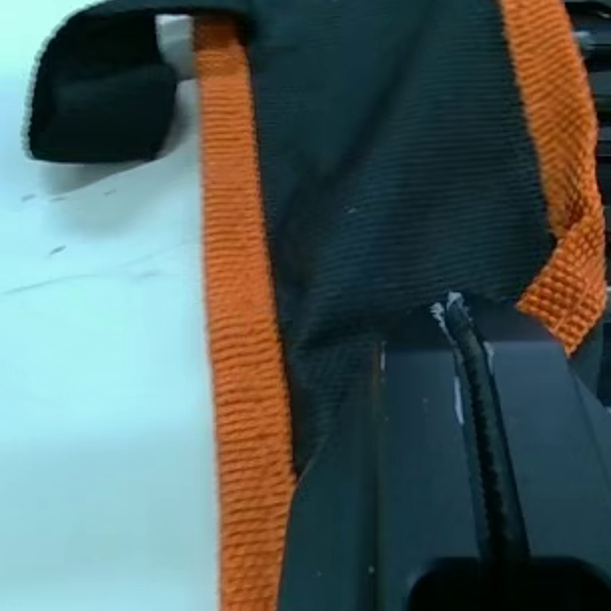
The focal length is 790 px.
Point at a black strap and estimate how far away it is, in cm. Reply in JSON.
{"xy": [113, 67], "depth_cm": 13.0}
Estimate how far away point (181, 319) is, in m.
0.112
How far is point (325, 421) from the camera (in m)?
0.097
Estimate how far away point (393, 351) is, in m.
0.081
